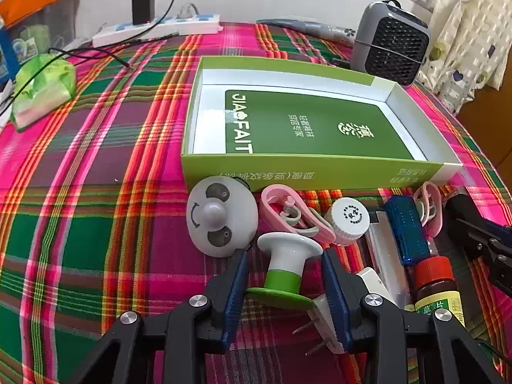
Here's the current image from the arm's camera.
Which item is narrower across in real life, the white-capped bottle near [349, 221] or the panda-face toy?
Answer: The white-capped bottle
On the image's horizontal axis, does the panda-face toy fall left or right of the red-capped brown bottle near [438, 286]?
Answer: Left
With respect to the camera, is the red-capped brown bottle near [438, 286] moved farther or closer when it's brought to the grey desk fan?
Answer: Farther
For the white-capped bottle near [349, 221], the stationary target, which direction must the panda-face toy be moved horizontally in the image?
Answer: Right
